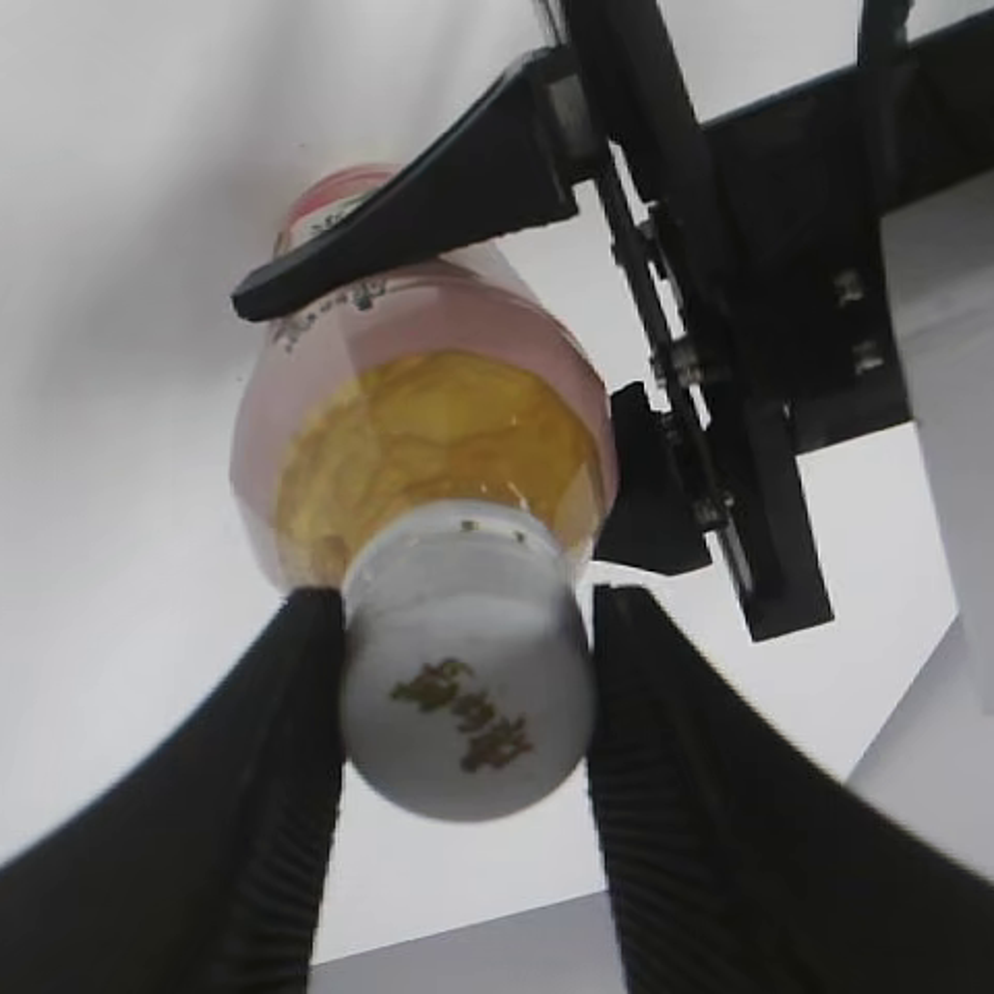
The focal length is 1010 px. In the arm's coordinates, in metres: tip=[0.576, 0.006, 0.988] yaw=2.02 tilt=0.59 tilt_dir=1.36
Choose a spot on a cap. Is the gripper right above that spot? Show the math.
Cap: pixel (466, 671)
Spot straight below the gripper: (471, 673)
Error right in the picture ~ -0.005 m
Error up in the picture ~ 0.012 m
Picture right, in the arm's axes = (cos(yaw), sin(yaw)) = (cos(2.02), sin(2.02)) = (-0.434, 0.901)
Picture up, in the arm's axes = (-sin(yaw), cos(yaw)) = (-0.901, -0.434)
Move = error right * picture right + error up * picture up = -0.005 * (-0.434, 0.901) + 0.012 * (-0.901, -0.434) = (-0.009, -0.010) m
New position = tip + move = (0.576, 0.006) + (-0.009, -0.010) = (0.567, -0.004) m
Length of the move = sqrt((-0.009)**2 + (-0.010)**2) = 0.013 m
Lined up (within 0.02 m)? 0.013 < 0.02, so yes
